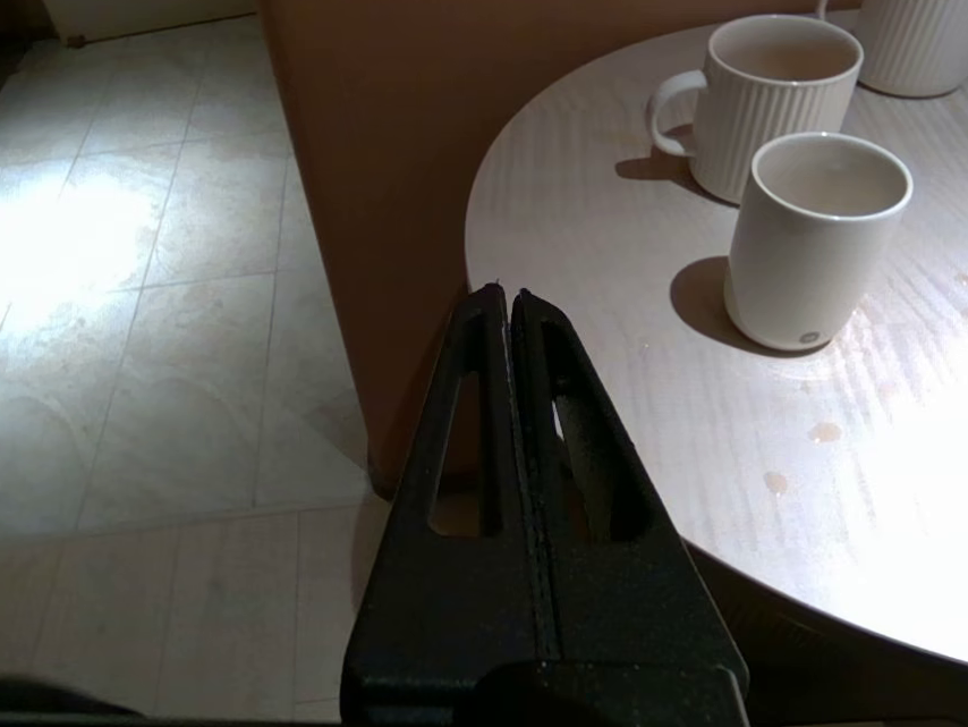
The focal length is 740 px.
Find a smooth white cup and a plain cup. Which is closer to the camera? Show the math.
Smooth white cup: pixel (771, 85), depth: about 44.1 cm
Plain cup: pixel (831, 187), depth: about 39.5 cm
Depths: 39.5 < 44.1
Closer: plain cup
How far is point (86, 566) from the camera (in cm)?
117.6
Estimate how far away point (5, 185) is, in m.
1.939
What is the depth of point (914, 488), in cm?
35.3
